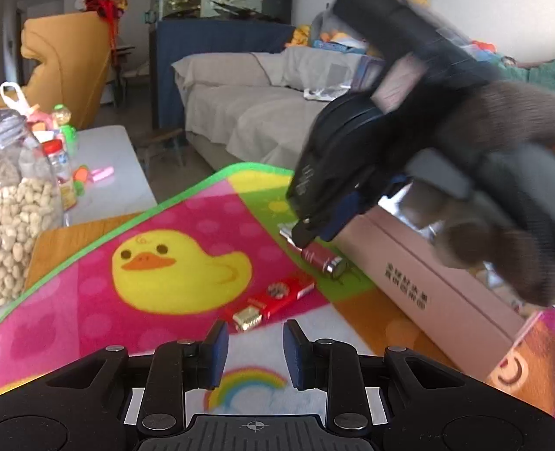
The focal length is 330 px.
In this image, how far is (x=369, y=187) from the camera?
187 millimetres

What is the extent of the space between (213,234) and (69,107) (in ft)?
5.742

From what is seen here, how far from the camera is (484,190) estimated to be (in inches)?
4.63

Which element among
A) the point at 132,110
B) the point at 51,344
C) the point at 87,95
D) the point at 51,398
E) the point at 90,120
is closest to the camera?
the point at 51,398

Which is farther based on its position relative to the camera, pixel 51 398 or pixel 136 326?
pixel 136 326

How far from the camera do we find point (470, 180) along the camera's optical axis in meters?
0.122

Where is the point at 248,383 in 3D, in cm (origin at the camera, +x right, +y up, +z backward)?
(-1.7, -9.7, -18.4)

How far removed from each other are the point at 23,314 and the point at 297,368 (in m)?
0.240

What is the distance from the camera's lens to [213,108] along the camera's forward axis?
1.453 m

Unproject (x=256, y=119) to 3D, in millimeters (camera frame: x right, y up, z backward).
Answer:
(-72, 385, -1142)

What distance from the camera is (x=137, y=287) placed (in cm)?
24.3

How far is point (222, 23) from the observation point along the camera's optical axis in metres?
1.835

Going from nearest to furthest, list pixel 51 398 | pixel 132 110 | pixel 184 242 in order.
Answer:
pixel 51 398, pixel 184 242, pixel 132 110

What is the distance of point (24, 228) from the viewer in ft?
1.109

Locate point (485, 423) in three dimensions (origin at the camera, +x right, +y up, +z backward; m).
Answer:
(0.047, -0.042, -0.051)

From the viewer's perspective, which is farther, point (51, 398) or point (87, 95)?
point (87, 95)

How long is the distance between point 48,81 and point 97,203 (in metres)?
1.272

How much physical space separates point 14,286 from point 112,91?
3670mm

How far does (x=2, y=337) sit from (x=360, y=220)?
323 mm

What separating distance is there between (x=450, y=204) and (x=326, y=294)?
0.487 ft

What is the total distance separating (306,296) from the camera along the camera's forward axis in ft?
0.854

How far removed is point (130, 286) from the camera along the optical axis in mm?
242

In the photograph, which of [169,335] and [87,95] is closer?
[169,335]
